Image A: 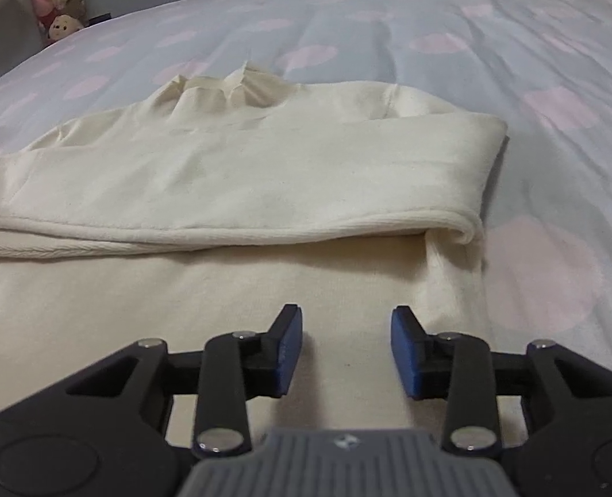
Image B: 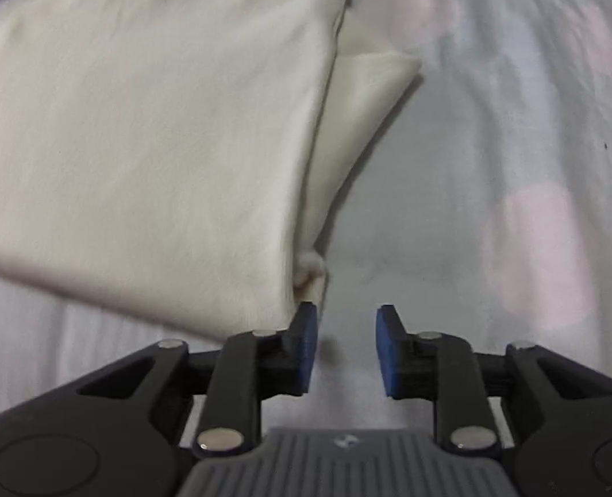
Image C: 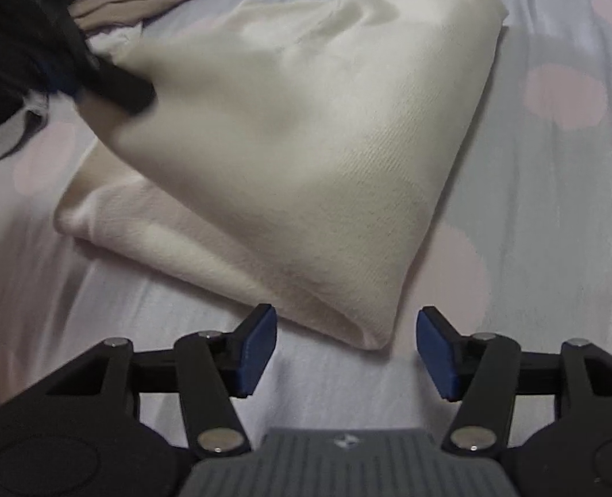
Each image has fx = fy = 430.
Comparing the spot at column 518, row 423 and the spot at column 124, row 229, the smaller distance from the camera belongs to the spot at column 518, row 423.
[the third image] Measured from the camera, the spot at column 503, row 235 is 19 cm away.
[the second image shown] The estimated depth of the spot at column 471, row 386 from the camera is 7 cm.
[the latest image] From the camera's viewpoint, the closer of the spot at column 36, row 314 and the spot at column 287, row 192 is the spot at column 287, row 192.
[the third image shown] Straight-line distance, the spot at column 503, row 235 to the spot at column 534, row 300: 4 cm.
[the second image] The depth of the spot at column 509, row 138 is 21 cm.
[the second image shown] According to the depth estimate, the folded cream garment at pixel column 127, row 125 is 24 cm from the camera.
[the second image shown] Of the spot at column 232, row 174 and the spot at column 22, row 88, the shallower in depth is the spot at column 232, row 174.
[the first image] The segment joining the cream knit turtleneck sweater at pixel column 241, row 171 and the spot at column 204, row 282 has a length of 8 cm.
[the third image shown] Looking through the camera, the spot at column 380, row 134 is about 17 cm away.
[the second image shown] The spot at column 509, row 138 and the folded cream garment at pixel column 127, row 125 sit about 22 cm from each other.
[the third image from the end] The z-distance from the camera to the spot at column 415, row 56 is 39 cm.
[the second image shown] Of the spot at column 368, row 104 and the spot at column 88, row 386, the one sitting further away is the spot at column 368, row 104.
